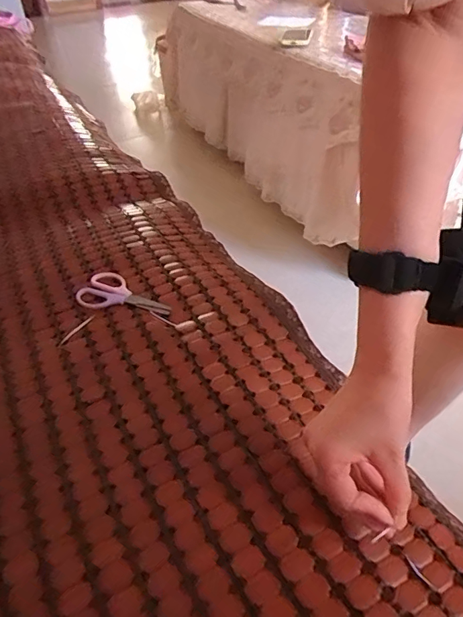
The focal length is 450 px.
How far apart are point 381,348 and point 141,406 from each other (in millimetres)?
230

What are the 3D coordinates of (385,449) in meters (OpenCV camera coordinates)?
(0.104, 0.095, 0.304)

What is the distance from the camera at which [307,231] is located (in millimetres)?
1185

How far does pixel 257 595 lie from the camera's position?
0.308 metres

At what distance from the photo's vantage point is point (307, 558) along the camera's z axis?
323 mm

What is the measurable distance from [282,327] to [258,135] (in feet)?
3.320

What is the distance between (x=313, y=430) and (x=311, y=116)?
98.8cm

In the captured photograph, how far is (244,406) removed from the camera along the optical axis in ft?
1.362

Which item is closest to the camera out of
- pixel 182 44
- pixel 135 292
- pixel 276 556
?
pixel 276 556

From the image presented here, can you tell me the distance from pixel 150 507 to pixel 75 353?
19.2 cm

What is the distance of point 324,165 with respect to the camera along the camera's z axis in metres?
1.089

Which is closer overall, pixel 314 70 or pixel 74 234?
pixel 74 234

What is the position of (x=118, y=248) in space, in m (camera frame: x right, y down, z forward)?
(-0.154, -0.082, 0.617)

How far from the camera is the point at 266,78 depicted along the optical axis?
1241mm

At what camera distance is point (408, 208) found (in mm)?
286

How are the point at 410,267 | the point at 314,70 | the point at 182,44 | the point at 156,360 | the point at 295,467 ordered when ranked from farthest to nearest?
the point at 182,44, the point at 314,70, the point at 156,360, the point at 295,467, the point at 410,267

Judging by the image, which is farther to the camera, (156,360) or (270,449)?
(156,360)

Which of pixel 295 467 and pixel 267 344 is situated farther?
pixel 267 344

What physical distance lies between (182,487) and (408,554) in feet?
0.578

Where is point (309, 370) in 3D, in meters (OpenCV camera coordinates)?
(0.079, 0.064, 0.463)

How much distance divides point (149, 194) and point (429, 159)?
577mm

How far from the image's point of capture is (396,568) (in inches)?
12.72

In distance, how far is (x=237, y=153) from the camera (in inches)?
59.87
